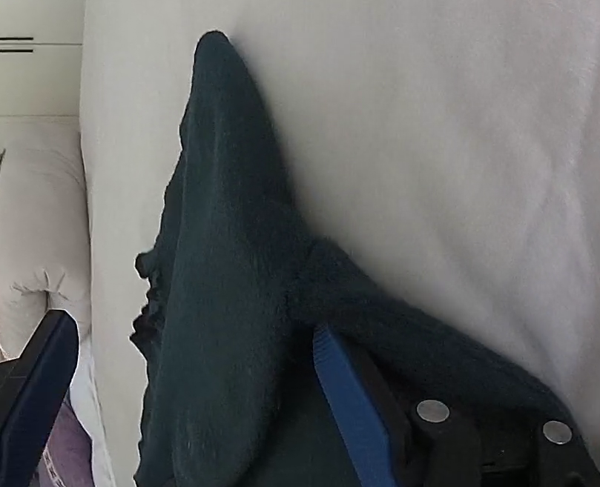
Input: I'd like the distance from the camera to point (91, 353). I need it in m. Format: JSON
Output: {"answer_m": 1.36}
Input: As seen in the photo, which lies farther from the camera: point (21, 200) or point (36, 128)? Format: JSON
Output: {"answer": "point (36, 128)"}
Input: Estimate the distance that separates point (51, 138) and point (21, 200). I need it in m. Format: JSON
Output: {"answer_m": 0.33}
